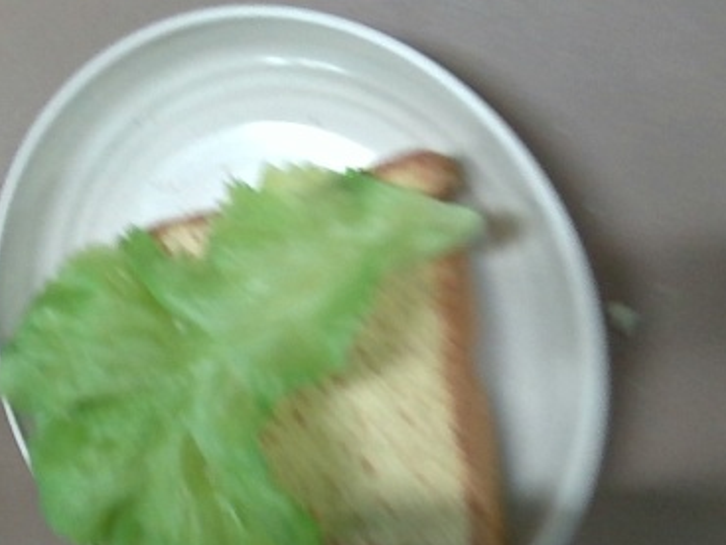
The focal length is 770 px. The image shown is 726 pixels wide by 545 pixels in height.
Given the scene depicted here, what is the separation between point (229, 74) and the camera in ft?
0.74

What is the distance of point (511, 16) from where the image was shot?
21.1cm

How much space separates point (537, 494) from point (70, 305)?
0.464 ft

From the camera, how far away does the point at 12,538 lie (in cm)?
30.8

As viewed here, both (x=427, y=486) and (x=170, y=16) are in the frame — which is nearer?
(x=427, y=486)

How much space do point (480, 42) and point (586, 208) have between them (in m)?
0.05

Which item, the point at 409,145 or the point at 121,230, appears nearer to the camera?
the point at 409,145

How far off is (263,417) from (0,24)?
176 mm

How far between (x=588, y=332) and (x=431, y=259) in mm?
43

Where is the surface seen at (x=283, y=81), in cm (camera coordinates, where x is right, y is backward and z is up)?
(-2.3, -22.1, 5.4)

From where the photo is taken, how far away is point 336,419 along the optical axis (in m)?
0.22

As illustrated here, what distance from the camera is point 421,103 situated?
0.20 metres

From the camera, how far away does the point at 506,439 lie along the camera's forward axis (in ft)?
0.70

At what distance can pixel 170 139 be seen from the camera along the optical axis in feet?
0.79

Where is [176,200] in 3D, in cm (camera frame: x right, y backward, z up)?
(-6.1, -24.5, 2.3)

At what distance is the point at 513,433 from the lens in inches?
8.43

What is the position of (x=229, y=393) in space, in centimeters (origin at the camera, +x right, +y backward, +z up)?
(-3.6, -20.1, -3.3)

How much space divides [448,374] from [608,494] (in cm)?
6.2

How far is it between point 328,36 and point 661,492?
0.503ft

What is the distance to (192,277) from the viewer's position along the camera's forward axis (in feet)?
0.69

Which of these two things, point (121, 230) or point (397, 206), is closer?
point (397, 206)
